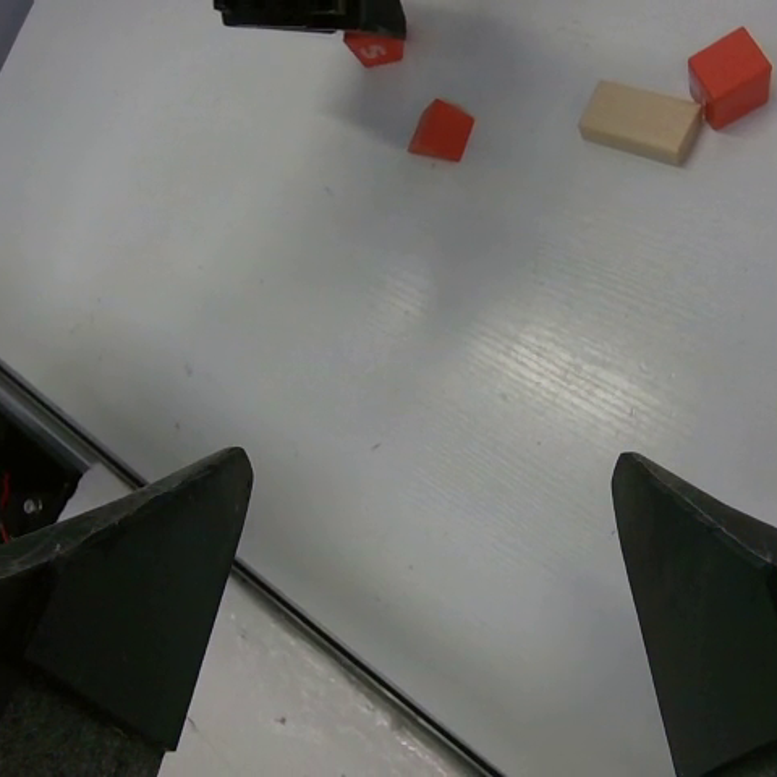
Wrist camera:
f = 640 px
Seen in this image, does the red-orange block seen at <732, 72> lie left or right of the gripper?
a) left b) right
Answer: b) right
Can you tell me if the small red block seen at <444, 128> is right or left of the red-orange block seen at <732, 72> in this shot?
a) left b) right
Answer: a) left
